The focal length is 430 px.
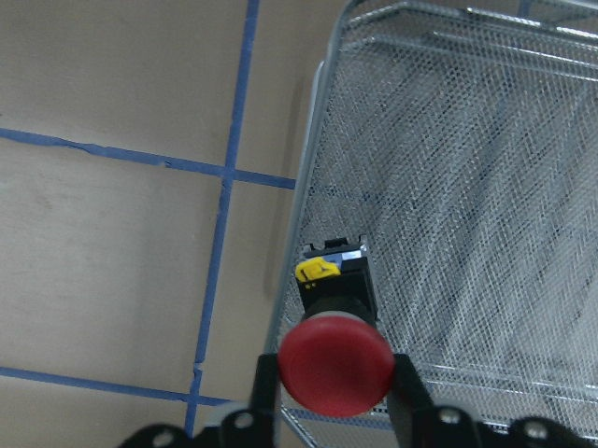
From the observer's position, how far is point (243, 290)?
1.403 feet

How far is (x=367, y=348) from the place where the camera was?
5.45 inches

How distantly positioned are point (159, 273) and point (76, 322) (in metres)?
0.099

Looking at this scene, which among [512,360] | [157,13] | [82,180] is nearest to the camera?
[157,13]

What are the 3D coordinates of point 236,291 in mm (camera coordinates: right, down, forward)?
(-67, 70, 428)

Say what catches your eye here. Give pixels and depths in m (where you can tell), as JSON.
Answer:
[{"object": "button", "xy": [336, 367], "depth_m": 0.140}, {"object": "wire-mesh shelf", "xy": [467, 187]}]

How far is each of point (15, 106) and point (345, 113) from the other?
29.7 centimetres

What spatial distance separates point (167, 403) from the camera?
451mm

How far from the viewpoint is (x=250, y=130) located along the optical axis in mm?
397

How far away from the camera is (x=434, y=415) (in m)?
0.113

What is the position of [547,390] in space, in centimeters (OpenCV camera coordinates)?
(24.9, 17.4, 44.2)

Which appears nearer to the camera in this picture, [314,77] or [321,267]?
[321,267]

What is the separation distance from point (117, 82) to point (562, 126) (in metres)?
0.404

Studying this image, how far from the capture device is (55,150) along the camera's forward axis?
0.396 metres

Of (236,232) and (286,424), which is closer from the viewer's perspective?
(236,232)

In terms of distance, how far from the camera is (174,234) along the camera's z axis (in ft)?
1.360

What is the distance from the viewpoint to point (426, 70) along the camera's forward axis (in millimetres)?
384

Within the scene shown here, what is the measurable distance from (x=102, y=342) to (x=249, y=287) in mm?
160
